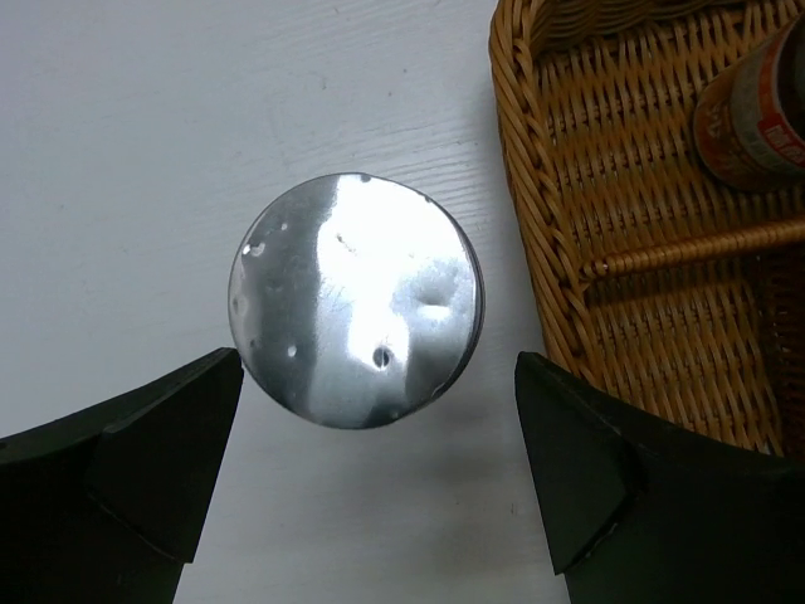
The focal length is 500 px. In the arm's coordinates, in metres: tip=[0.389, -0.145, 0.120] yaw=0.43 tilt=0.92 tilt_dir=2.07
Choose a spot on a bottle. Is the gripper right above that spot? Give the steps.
Bottle: pixel (750, 110)
Spot straight below the gripper: (375, 362)
Offset right in the picture ≈ 0.136 m
Offset up in the picture ≈ 0.092 m
Picture right, in the arm's axes = (cos(yaw), sin(yaw)) = (cos(0.43), sin(0.43)) = (0.909, 0.417)
Picture up, in the arm's axes = (-sin(yaw), cos(yaw)) = (-0.417, 0.909)
Move = offset right × picture right + offset up × picture up = 0.136 × (0.909, 0.417) + 0.092 × (-0.417, 0.909) = (0.085, 0.140) m
Target = tip + move = (0.389, -0.145) + (0.085, 0.140) = (0.474, -0.005) m
Distance to move = √(0.085² + 0.140²) = 0.164 m
Lined up (within 0.02 m)? 0.164 ≥ 0.02, so no
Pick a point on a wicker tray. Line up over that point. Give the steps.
Wicker tray: pixel (655, 315)
Spot straight below the gripper: (375, 362)
Offset right in the picture ≈ 0.124 m
Offset up in the picture ≈ 0.016 m
Picture right, in the arm's axes = (cos(yaw), sin(yaw)) = (cos(0.43), sin(0.43)) = (0.909, 0.417)
Picture up, in the arm's axes = (-sin(yaw), cos(yaw)) = (-0.417, 0.909)
Move = offset right × picture right + offset up × picture up = 0.124 × (0.909, 0.417) + 0.016 × (-0.417, 0.909) = (0.106, 0.066) m
Target = tip + move = (0.389, -0.145) + (0.106, 0.066) = (0.495, -0.079) m
Distance to move = √(0.106² + 0.066²) = 0.125 m
Lined up before moving (within 0.02 m)? 0.125 ≥ 0.02, so no
